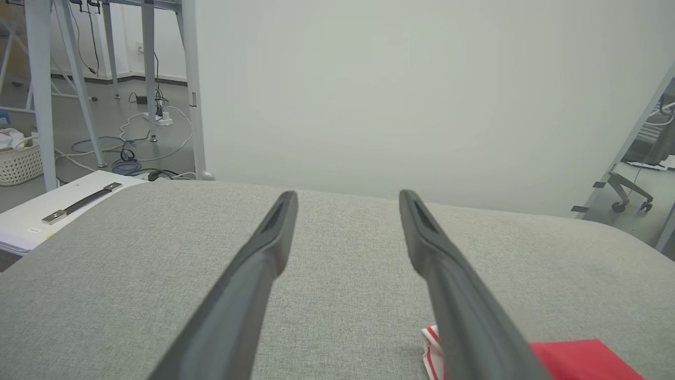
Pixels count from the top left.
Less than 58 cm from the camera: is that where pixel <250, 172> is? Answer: No.
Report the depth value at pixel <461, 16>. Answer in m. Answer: 0.549 m.
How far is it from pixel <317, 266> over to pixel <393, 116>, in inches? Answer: 18.3 in.
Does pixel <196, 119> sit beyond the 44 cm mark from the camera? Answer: Yes.
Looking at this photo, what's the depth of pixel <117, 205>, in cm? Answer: 38.3 cm.
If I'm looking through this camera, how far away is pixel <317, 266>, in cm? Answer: 30.9 cm.
